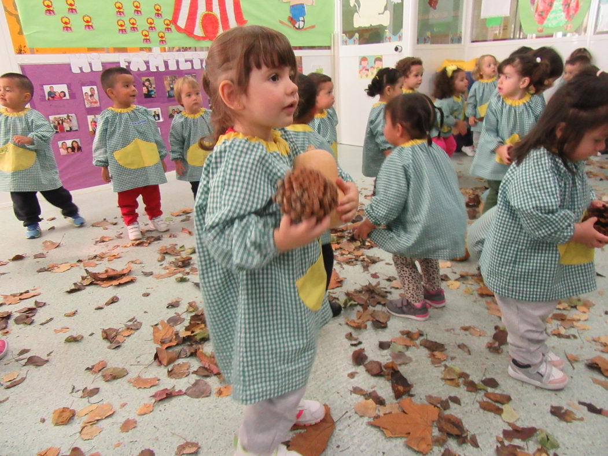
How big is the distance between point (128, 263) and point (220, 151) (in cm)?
291

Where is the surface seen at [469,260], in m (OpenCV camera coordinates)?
(1.40, 0.27, 3.52)

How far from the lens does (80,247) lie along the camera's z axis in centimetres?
427

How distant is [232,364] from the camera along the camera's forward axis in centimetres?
150

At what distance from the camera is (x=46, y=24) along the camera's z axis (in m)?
5.23

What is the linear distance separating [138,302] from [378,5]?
630cm

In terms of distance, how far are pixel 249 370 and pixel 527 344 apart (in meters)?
1.47

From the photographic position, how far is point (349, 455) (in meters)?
1.83

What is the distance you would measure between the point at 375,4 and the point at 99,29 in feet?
14.3

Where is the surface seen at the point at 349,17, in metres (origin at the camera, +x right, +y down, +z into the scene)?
(0.83, -3.83, 7.59)

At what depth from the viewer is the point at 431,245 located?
252 cm

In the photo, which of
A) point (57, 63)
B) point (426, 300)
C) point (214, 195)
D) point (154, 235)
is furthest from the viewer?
point (57, 63)

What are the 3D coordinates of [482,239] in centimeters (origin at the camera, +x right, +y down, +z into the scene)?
(109, 7, 254)

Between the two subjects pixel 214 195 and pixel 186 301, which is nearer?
pixel 214 195

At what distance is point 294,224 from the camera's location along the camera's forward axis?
3.84 ft

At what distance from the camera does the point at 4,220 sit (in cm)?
515

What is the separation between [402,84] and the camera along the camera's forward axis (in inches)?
192

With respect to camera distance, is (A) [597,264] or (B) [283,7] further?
(B) [283,7]

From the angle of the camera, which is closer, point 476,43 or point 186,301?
point 186,301

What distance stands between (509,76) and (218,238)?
3.28m

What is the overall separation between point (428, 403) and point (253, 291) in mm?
1247

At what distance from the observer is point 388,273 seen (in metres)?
3.37

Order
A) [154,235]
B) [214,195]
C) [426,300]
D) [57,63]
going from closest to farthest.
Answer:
[214,195] < [426,300] < [154,235] < [57,63]
